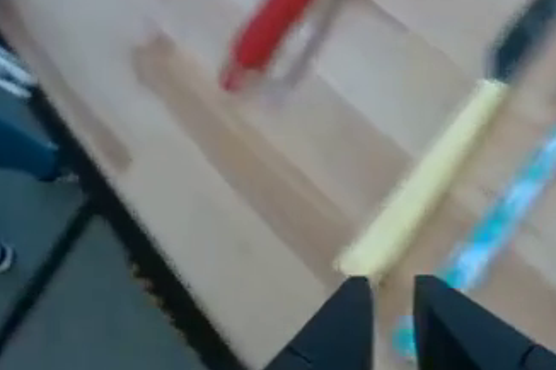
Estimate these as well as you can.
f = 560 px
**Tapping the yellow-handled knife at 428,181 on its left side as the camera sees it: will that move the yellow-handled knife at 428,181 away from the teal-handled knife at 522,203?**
no

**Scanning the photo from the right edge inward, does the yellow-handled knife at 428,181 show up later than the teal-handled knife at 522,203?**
yes

